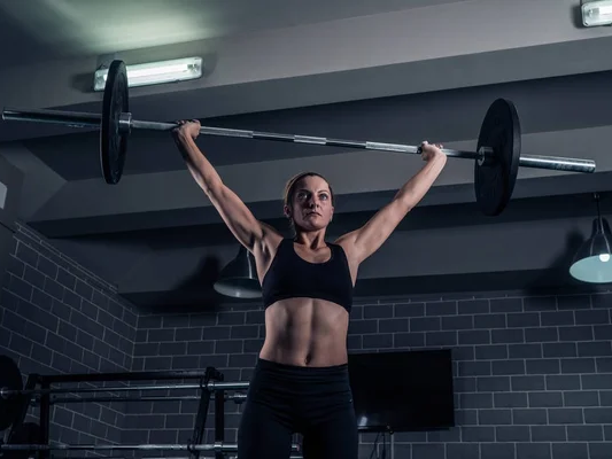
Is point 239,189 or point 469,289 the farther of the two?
point 469,289

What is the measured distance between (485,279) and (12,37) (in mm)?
3277

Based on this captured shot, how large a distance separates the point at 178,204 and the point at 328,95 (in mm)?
1556

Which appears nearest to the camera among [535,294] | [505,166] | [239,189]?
[505,166]

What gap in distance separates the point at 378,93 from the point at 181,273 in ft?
9.25

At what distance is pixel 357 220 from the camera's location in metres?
5.31

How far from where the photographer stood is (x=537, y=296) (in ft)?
18.4

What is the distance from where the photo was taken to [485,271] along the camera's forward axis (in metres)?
5.34

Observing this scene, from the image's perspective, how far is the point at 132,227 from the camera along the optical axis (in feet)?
16.9

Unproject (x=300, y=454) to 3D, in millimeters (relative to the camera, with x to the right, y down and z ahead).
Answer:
(-25, 971, 3577)

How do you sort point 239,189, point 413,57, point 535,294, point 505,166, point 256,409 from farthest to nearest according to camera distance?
1. point 535,294
2. point 239,189
3. point 413,57
4. point 505,166
5. point 256,409

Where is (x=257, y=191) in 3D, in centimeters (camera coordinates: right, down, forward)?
(-27, -22, 469)

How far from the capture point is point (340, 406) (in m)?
2.09

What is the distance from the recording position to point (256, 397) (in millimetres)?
2076

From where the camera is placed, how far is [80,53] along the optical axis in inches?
151

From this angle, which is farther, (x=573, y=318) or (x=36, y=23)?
(x=573, y=318)

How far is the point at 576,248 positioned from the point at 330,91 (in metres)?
2.47

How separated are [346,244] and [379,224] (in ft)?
0.45

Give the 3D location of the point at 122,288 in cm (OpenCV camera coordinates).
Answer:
(-133, 43, 604)

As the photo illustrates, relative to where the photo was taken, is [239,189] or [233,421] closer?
[239,189]

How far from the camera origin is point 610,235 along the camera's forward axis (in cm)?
457

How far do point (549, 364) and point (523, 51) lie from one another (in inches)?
111

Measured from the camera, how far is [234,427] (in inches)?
228
